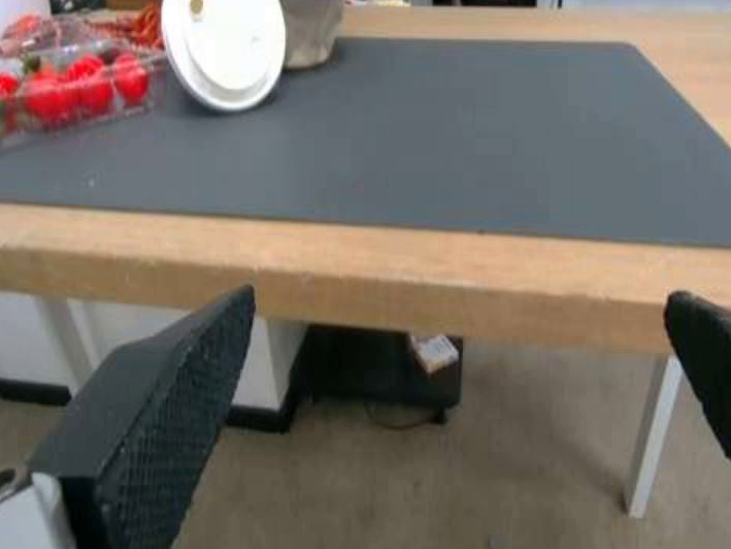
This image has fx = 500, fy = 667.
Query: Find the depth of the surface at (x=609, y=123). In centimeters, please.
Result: 33.1 cm
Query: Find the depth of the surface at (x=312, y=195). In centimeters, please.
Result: 27.7 cm
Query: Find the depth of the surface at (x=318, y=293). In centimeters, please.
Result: 21.8 cm
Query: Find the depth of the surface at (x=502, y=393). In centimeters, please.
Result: 125.4 cm
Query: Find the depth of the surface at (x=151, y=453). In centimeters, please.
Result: 7.3 cm
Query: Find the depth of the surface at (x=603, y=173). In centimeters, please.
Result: 26.8 cm
